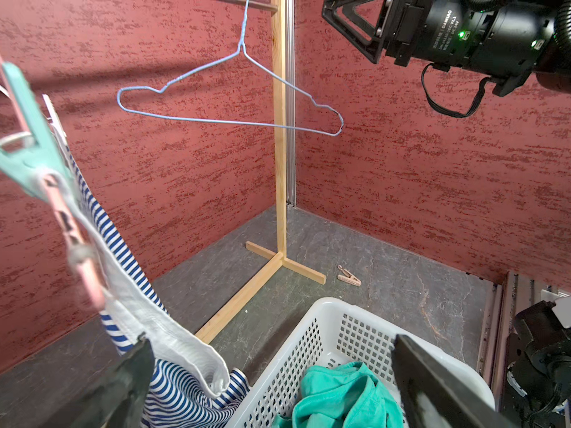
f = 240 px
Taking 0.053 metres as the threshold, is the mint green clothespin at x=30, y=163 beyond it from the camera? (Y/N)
Y.
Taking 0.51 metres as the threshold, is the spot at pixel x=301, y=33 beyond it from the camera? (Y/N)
Y.
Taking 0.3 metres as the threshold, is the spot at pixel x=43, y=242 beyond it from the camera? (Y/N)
Y.
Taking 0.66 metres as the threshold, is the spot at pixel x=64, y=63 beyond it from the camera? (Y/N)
N.
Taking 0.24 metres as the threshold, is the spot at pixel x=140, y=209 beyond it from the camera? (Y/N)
Y.
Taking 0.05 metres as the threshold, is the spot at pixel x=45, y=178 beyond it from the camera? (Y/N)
Y.
